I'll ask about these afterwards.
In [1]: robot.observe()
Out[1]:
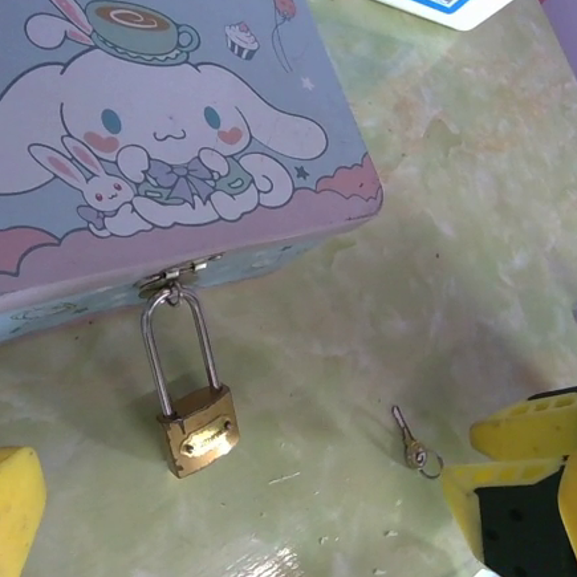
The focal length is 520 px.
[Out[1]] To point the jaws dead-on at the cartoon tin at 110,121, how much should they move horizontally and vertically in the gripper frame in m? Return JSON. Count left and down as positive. {"left_m": 0.057, "down_m": -0.038}
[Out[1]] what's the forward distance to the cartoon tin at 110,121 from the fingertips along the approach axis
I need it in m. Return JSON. {"answer_m": 0.088}
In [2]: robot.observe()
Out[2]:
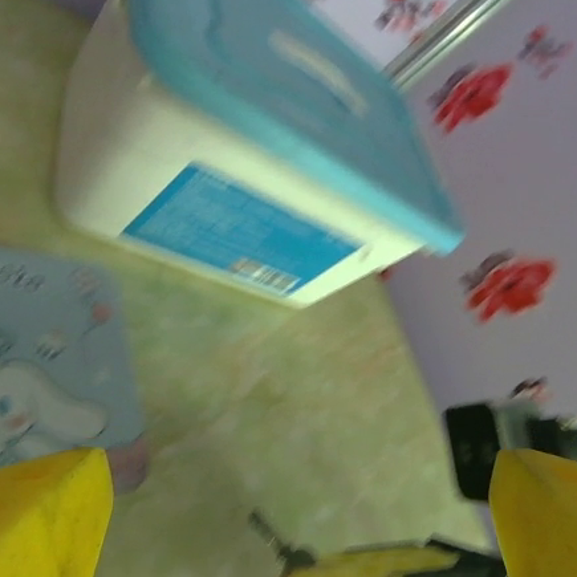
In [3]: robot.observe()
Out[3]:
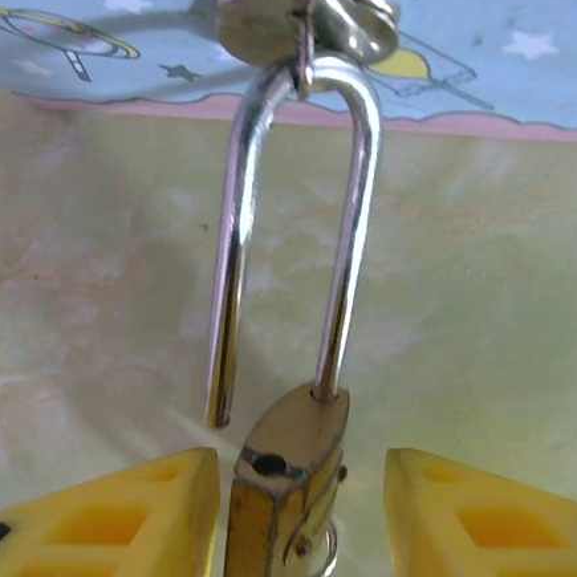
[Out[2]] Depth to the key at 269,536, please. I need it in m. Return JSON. {"answer_m": 0.382}
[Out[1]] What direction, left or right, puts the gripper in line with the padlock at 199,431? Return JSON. {"answer": "left"}
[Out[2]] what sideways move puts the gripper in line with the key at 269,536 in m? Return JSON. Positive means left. {"left_m": 0.023}
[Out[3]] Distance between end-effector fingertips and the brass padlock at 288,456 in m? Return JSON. {"answer_m": 0.021}
